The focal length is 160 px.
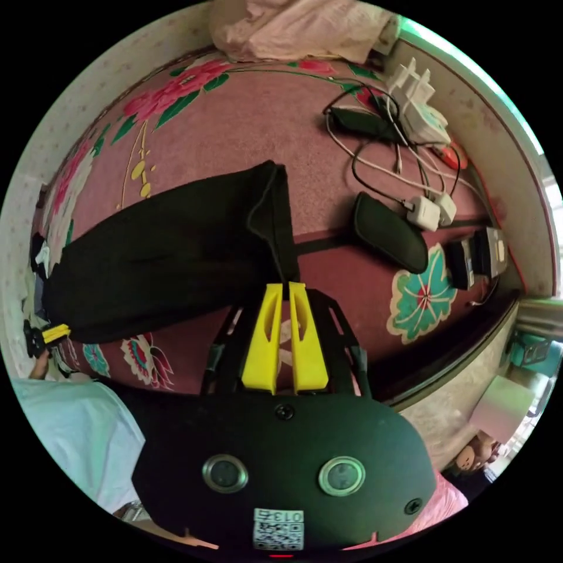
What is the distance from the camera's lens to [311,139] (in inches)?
10.33

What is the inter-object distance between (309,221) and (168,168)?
36.8cm

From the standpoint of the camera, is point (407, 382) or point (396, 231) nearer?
point (407, 382)

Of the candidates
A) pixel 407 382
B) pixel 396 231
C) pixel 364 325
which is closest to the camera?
pixel 407 382

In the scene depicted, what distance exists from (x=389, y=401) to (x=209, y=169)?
1.700ft

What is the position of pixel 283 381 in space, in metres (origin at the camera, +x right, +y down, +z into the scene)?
(0.001, 0.190, 0.299)

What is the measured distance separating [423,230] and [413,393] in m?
0.314

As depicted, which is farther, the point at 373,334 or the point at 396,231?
the point at 373,334

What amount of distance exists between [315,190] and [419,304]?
315 millimetres

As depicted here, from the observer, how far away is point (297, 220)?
0.888 ft

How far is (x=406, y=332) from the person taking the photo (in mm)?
283

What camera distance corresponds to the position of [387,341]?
0.285 meters

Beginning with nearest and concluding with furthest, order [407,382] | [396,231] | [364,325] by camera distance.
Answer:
[407,382] → [396,231] → [364,325]

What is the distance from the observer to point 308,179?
267mm

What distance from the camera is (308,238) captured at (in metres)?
0.273

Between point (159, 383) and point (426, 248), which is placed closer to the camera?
point (426, 248)

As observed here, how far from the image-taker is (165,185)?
279mm

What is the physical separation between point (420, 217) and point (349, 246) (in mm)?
156

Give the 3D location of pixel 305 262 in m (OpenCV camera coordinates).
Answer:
(0.037, -0.042, 0.276)

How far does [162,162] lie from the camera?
0.280 meters

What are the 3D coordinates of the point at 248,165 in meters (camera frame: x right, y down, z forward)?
(-0.069, -0.239, 0.270)

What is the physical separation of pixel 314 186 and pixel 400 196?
7.41 inches

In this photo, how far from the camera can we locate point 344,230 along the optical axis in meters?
0.270
